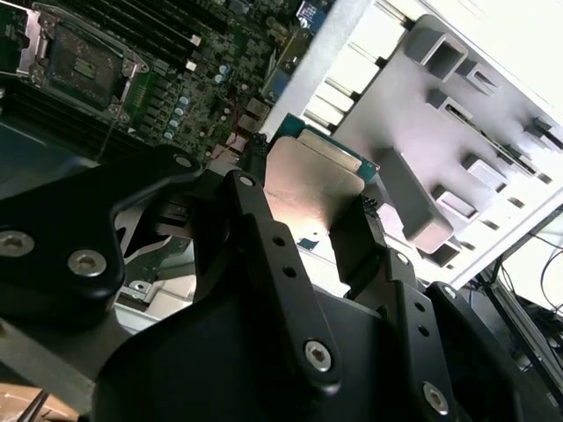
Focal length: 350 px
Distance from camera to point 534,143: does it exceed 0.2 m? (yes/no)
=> Yes.
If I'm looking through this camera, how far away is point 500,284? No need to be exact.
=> Roughly 121 cm.
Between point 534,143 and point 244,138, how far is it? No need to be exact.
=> It comes to 32 cm.
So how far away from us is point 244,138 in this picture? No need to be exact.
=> I'd estimate 33 cm.
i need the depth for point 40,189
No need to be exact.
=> 7 cm from the camera.
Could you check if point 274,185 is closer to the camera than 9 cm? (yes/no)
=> No.
